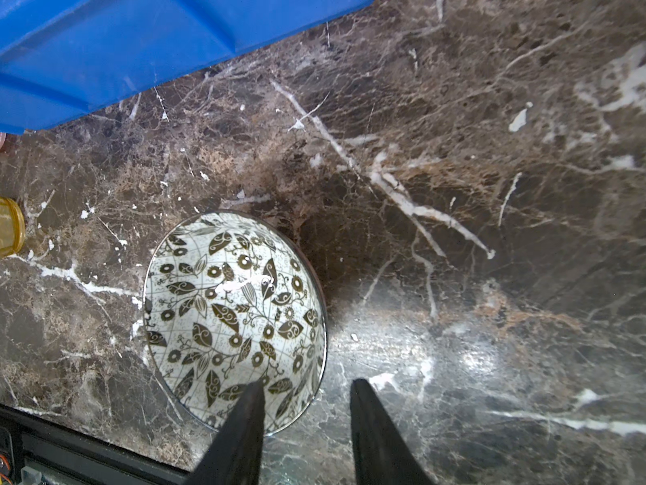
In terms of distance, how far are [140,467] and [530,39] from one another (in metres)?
0.426

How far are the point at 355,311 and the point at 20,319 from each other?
392mm

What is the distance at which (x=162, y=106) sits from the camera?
213mm

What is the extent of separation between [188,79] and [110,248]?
161mm

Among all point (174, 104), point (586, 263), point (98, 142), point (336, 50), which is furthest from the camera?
point (98, 142)

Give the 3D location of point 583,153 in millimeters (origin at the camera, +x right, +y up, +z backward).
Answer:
(129, 42, -142)

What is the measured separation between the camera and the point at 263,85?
0.613 ft

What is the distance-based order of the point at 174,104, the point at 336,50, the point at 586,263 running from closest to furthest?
1. the point at 586,263
2. the point at 336,50
3. the point at 174,104

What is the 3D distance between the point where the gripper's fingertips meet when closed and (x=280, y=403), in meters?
0.071

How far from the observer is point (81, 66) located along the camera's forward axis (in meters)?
0.169

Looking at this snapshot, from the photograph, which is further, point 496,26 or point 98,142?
point 98,142

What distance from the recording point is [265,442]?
21.3 cm

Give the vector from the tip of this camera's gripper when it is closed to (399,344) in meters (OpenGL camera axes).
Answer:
(0.054, -0.011, -0.081)

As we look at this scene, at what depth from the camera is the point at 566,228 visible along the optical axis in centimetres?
14.6

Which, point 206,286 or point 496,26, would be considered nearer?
point 496,26

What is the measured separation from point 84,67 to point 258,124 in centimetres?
11.8

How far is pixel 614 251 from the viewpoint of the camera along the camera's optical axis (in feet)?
0.466

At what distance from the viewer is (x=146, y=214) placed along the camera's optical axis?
8.95 inches

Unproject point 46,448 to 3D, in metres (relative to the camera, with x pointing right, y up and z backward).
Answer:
(-0.321, -0.222, -0.297)

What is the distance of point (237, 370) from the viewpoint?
0.605 ft

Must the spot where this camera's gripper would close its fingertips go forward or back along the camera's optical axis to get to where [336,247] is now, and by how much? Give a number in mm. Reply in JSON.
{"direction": "forward", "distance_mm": 88}

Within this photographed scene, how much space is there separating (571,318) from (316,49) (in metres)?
0.205

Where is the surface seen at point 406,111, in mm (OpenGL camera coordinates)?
(49, 72, -163)

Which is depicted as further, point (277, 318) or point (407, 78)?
point (277, 318)

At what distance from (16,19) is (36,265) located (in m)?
0.265

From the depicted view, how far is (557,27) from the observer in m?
0.140

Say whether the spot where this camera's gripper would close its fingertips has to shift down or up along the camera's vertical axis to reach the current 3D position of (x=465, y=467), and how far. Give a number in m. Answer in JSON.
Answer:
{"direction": "down", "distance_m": 0.077}
